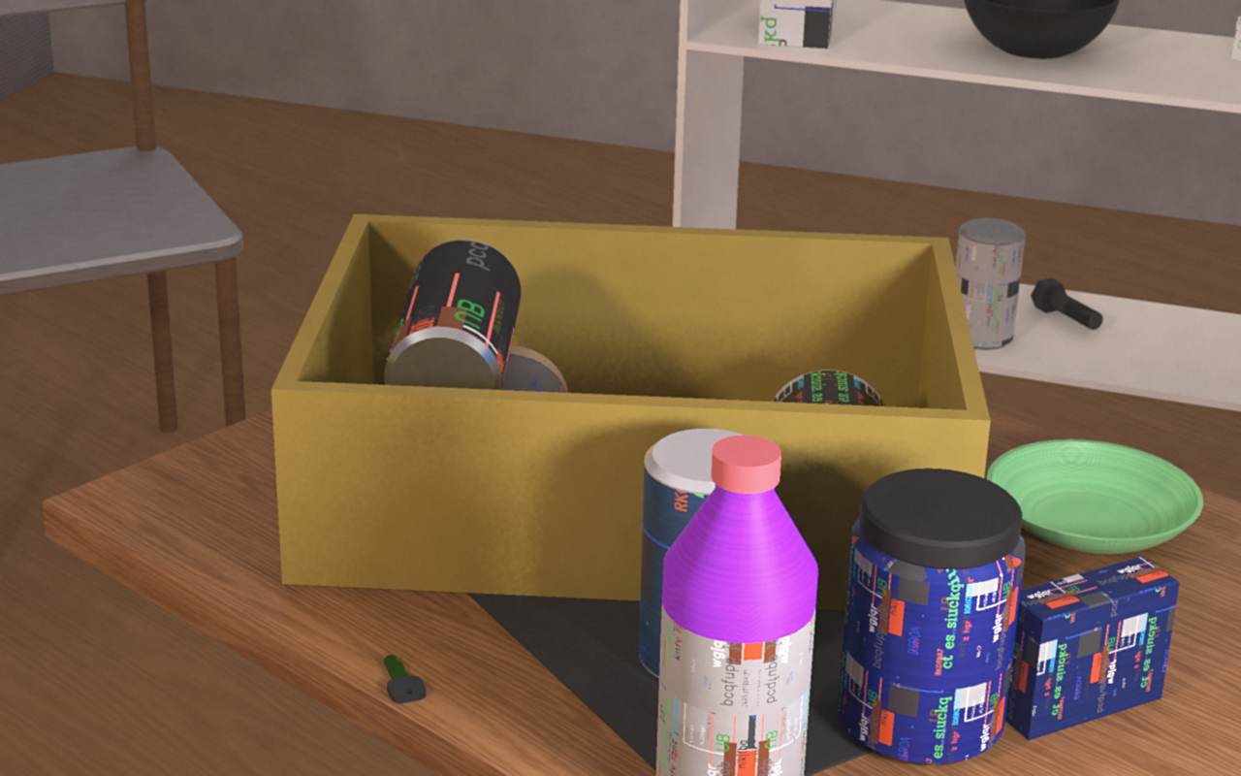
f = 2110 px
* **the jar at (x=931, y=616) camera range (millimeters):** 990
* **the box at (x=1090, y=646) camera range (millimeters):** 1050
* **pixel (x=820, y=198) camera range (millimeters):** 4277
* **the key at (x=402, y=683) camera range (millimeters):** 1085
